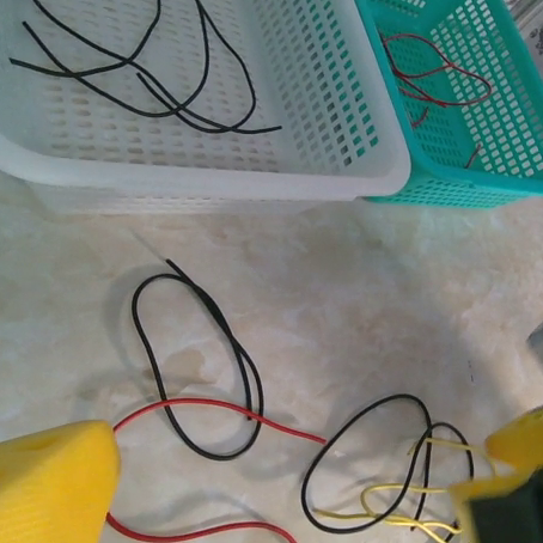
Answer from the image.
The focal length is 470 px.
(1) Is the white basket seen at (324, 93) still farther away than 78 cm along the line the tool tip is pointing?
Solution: no
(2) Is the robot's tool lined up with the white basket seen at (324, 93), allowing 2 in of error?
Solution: yes
